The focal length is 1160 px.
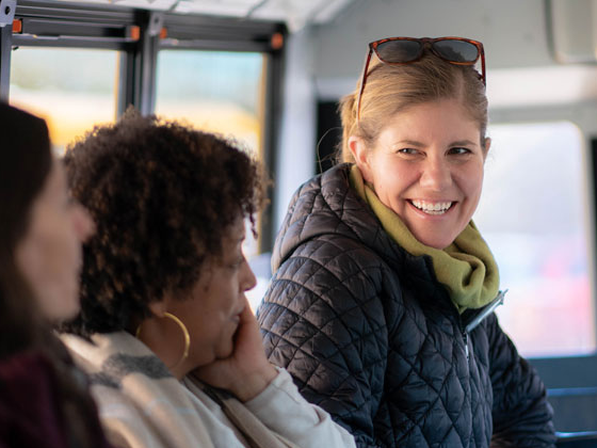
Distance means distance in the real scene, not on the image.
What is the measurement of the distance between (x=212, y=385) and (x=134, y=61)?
6.21 ft

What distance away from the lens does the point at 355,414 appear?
2.03 m

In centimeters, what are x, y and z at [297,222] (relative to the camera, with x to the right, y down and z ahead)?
(0, 0, 229)

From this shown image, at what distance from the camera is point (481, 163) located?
242cm

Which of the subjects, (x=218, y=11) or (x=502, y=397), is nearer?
(x=502, y=397)

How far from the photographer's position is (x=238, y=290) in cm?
168

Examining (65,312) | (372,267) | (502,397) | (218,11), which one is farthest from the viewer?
(218,11)

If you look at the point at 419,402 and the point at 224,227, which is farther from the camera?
the point at 419,402

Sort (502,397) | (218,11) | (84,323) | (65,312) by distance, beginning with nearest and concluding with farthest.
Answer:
(65,312)
(84,323)
(502,397)
(218,11)

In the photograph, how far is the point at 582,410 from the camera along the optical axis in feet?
11.5

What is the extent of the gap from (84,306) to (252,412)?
1.01 feet

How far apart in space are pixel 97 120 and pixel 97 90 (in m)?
0.09

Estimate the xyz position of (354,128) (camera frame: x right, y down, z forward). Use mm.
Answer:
(118, -201, 2450)

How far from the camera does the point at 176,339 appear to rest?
5.43 feet

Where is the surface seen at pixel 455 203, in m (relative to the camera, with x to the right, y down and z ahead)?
(0.32, -0.04, 2.35)

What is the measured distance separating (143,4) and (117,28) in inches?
7.5

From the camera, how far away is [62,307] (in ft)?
4.10

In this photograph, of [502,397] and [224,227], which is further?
[502,397]

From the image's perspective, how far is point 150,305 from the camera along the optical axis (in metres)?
1.60

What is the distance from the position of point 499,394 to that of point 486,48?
5.82 ft

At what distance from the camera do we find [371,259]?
2.18 meters

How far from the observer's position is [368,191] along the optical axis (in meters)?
2.37

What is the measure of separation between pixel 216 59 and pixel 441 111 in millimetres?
1646
